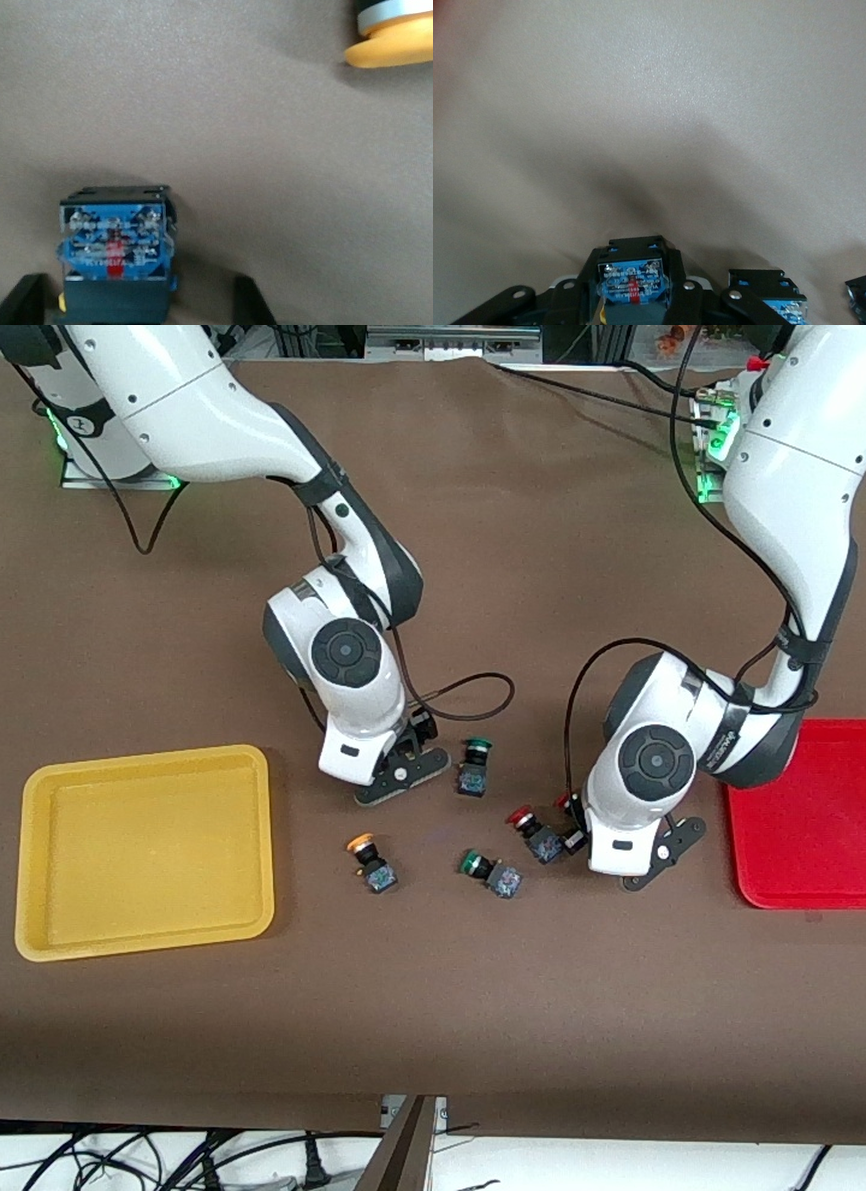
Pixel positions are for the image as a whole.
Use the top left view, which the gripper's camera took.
You're looking through the wrist camera. How would you move to aim straight at the yellow button at (116, 258)?
[A] left by 0.005 m, up by 0.033 m [B] left by 0.005 m, down by 0.033 m
=> A
Where along the depth axis is the yellow button at (116, 258), counting from the camera?
[A] 0.116 m [B] 0.017 m [C] 0.032 m [D] 0.061 m
=> A
